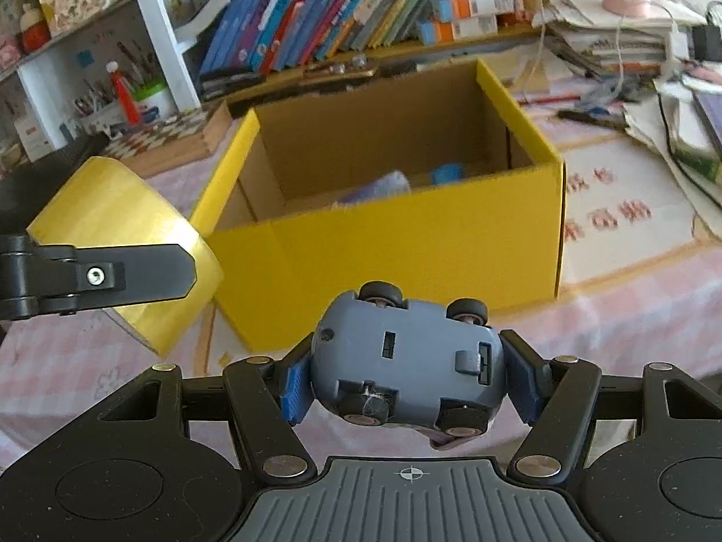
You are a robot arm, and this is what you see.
(1) longest dimension the small grey toy car
No need to be exact. Say it as you would aloud.
Solution: Fifty millimetres.
(2) In this picture, how far from the camera is the yellow cardboard box? No need to be exact. Say it as you would aloud.
Solution: Two hundred sixty-two millimetres.
(3) Calculate the distance from the small grey toy car at 390,359 to the yellow cardboard box at 484,236. No need to be exact. Say it as you would aloud.
Solution: One hundred sixty-eight millimetres.
